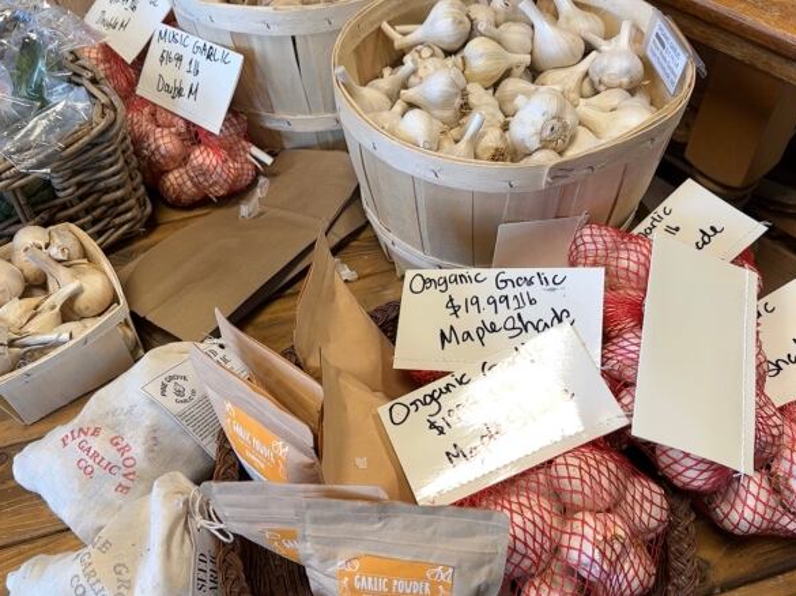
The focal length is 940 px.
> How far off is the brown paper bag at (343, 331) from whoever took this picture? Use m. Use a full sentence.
In this image, the depth of the brown paper bag at (343, 331) is roughly 0.540 meters.
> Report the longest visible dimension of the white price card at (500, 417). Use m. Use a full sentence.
The estimate for the length of the white price card at (500, 417) is 0.113 meters.
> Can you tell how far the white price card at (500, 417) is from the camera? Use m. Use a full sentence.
The distance from the camera to the white price card at (500, 417) is 0.493 meters.
